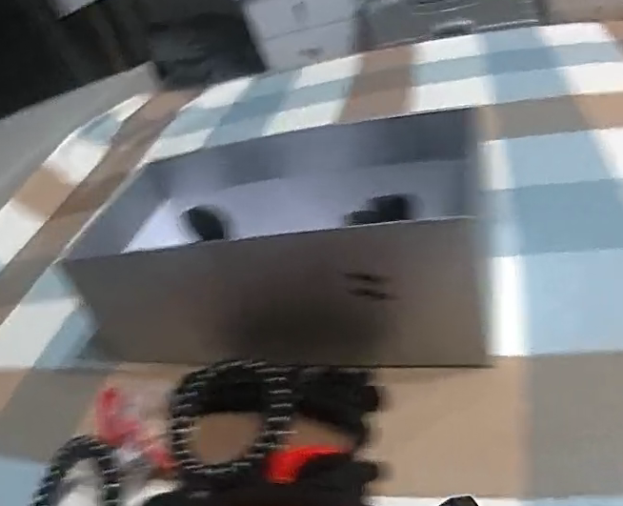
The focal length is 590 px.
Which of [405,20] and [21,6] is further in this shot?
[21,6]

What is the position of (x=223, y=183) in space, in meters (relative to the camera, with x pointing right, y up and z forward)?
(-0.047, 0.038, 0.316)

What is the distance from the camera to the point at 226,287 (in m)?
0.227

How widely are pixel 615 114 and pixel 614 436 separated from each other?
0.841 feet

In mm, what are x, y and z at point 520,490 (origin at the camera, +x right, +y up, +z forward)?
(69, -71, 167)

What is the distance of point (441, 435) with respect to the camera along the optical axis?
7.64 inches

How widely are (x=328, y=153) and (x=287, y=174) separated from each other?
2.6 cm

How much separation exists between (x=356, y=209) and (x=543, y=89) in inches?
8.53

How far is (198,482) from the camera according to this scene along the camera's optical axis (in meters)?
0.190

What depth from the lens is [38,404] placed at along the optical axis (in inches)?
10.61

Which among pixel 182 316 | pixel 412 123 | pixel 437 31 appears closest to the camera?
pixel 182 316

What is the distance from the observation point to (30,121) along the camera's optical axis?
2.294ft

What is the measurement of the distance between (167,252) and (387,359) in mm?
96

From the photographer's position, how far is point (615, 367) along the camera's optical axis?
195 millimetres

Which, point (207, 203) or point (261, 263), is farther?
point (207, 203)

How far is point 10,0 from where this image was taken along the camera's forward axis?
68.36 inches

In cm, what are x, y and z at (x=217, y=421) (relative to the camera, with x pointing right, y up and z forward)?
(-3.7, -6.8, 22.9)

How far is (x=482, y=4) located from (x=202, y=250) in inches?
53.41

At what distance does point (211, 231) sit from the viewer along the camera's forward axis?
0.951 feet

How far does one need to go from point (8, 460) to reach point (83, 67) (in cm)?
202.0

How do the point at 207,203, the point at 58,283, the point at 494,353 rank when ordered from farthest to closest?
the point at 58,283 → the point at 207,203 → the point at 494,353

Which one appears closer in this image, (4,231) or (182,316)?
(182,316)

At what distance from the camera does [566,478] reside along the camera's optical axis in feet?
0.541
